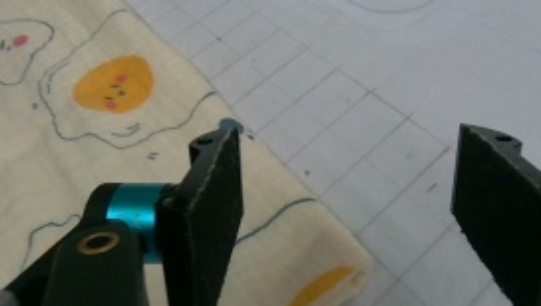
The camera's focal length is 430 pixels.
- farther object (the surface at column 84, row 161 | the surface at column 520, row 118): The surface at column 84, row 161.
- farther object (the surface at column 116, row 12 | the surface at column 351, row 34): The surface at column 116, row 12.
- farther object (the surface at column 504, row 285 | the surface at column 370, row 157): The surface at column 370, row 157.
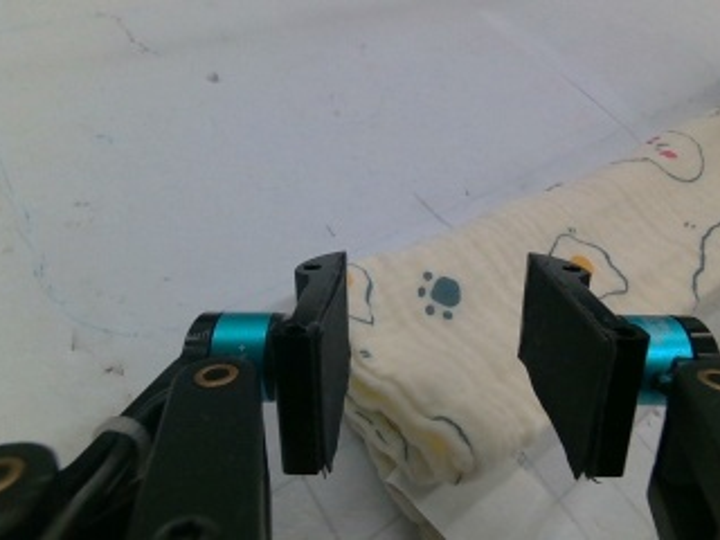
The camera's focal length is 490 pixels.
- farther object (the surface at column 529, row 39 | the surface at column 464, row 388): The surface at column 529, row 39.
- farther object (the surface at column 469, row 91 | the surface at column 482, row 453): The surface at column 469, row 91.
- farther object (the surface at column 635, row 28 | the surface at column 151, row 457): The surface at column 635, row 28.
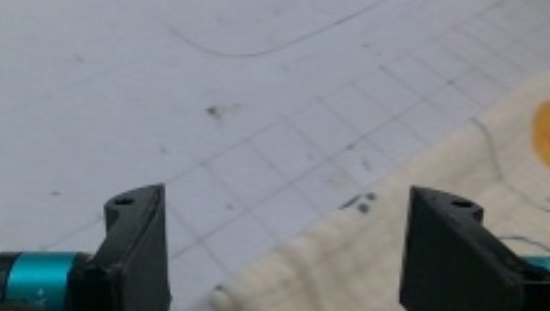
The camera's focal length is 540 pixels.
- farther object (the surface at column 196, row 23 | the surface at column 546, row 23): The surface at column 546, row 23.
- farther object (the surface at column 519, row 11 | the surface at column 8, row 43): The surface at column 519, row 11.
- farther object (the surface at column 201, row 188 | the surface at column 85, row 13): The surface at column 85, row 13.
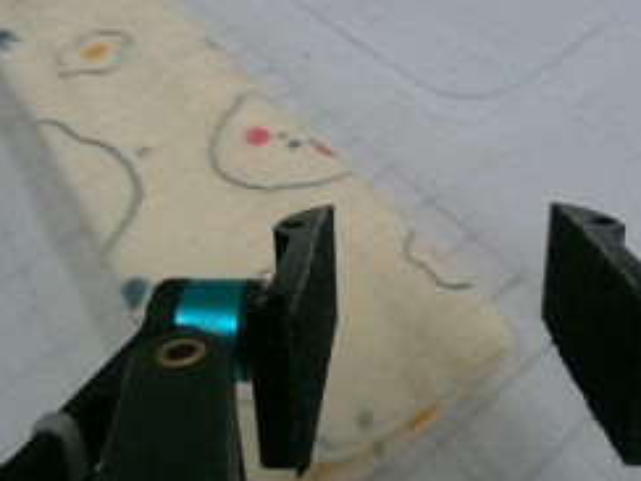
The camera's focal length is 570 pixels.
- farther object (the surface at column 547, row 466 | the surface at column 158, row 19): The surface at column 158, row 19.
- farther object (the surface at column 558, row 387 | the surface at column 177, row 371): The surface at column 558, row 387.
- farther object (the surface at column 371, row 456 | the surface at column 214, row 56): The surface at column 214, row 56.
